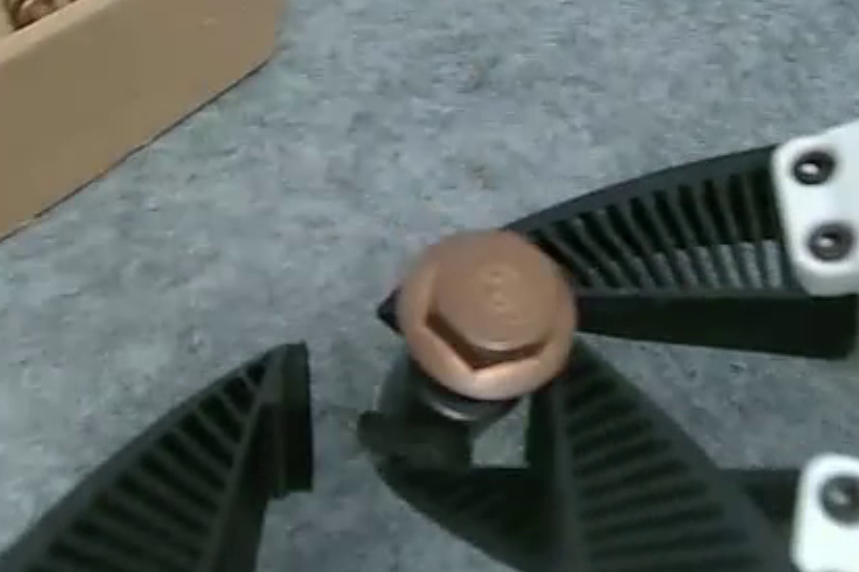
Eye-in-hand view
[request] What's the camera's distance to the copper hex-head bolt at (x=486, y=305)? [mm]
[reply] 99
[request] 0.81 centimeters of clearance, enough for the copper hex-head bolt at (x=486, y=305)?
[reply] No
